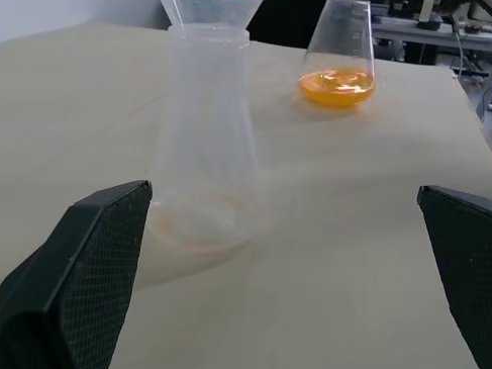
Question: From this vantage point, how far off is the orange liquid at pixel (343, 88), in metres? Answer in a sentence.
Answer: From the lens, the orange liquid at pixel (343, 88) is about 0.453 m away.

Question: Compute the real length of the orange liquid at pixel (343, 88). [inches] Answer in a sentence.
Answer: End to end, the orange liquid at pixel (343, 88) spans about 3.2 in.

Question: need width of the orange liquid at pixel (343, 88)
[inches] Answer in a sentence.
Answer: The orange liquid at pixel (343, 88) has a width of 1.6 in.

